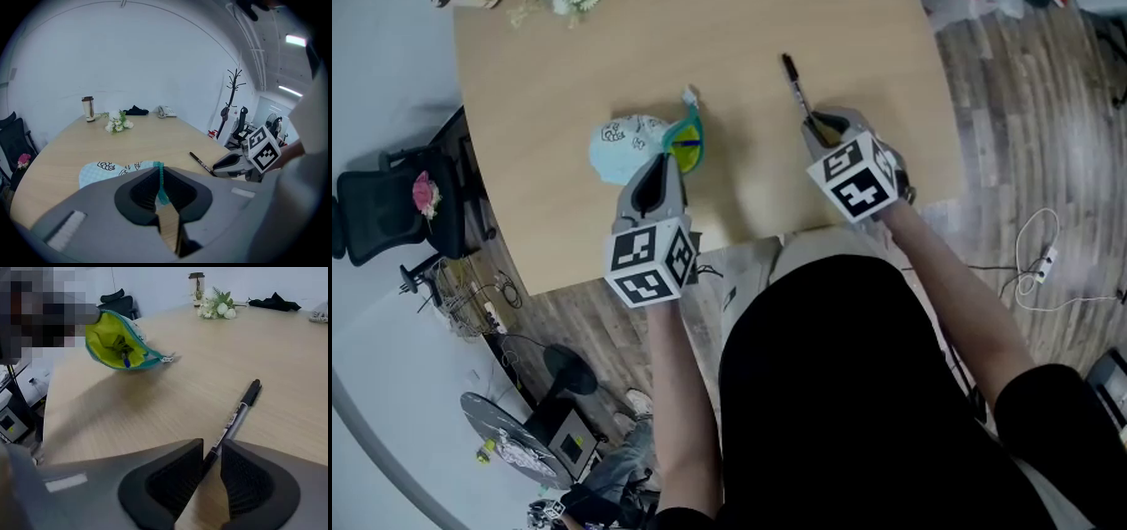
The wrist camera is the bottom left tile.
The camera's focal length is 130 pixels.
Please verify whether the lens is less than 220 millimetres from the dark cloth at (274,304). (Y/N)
N
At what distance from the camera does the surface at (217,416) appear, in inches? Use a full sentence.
The surface at (217,416) is at a depth of 5.9 inches.
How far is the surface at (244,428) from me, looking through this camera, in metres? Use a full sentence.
The surface at (244,428) lies at roughly 0.127 metres from the camera.
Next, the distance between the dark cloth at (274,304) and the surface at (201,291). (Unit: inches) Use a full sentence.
The direct distance between the dark cloth at (274,304) and the surface at (201,291) works out to 15.6 inches.
